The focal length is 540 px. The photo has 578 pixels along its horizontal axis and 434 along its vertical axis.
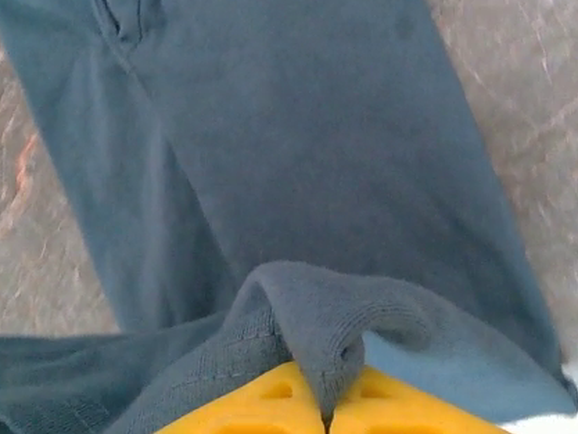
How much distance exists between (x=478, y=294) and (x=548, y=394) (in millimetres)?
48

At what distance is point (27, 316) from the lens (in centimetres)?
33.3

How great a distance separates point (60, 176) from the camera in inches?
11.73

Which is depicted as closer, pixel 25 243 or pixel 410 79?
pixel 410 79

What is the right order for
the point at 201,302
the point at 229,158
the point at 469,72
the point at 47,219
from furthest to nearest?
the point at 47,219, the point at 201,302, the point at 229,158, the point at 469,72

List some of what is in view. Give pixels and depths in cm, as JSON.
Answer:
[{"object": "blue t-shirt", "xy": [284, 96], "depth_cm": 23.5}]

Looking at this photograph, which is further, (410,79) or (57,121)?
(57,121)

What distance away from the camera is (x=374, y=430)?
2.77 inches

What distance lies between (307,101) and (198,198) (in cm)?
7.0

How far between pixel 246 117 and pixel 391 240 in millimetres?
84

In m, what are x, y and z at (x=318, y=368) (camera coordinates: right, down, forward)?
(0.004, 0.022, 0.081)

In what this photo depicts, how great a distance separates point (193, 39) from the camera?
0.243 metres

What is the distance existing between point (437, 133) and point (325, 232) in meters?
0.065

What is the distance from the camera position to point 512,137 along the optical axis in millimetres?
211

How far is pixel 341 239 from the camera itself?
23.9 cm

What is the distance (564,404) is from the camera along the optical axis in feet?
0.722

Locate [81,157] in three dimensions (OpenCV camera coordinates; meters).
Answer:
(-0.108, -0.031, 0.289)

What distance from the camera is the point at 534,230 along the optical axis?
215mm
